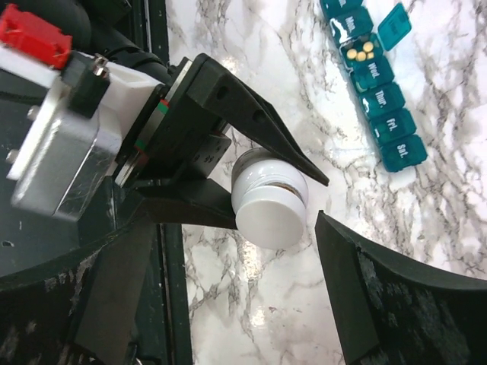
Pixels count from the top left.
To line up with the teal pill organizer located at x=406, y=152, the gripper must shift right.
The left/right gap between the gripper fingers and the white bottle located at x=269, y=190 measures 19 mm right.
Only counting the approach direction, the teal pill organizer located at x=406, y=152 is forward of the fingertip plane by 131 mm.
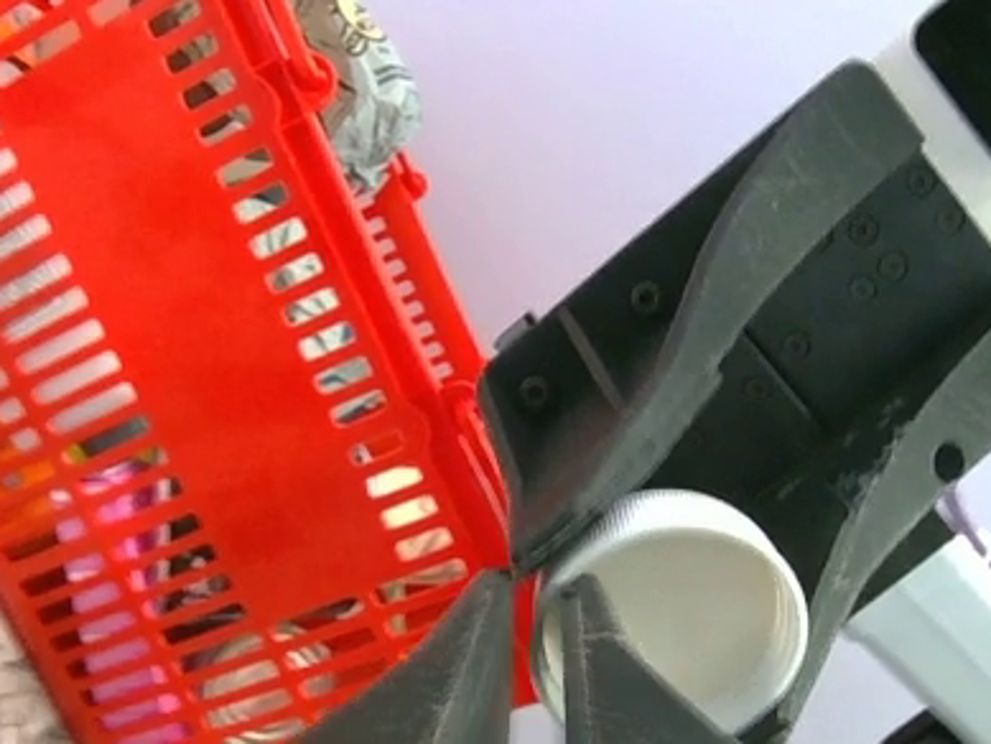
To line up with the white cap located at x=709, y=605, the gripper must shift right.
